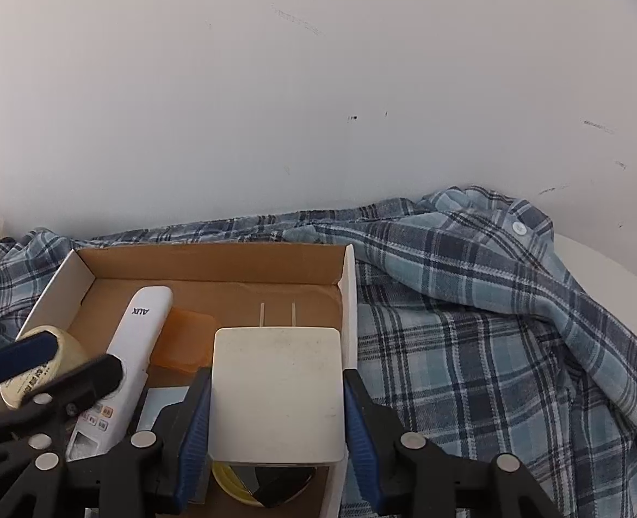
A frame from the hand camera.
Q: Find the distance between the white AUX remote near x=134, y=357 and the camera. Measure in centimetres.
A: 17.2
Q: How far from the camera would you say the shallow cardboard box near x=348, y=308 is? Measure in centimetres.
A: 18.1
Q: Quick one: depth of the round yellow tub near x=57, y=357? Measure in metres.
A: 0.149
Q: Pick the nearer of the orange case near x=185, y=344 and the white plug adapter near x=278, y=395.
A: white plug adapter
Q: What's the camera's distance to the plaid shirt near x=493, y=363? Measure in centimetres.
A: 19.1
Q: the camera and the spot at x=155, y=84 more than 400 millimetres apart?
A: No.
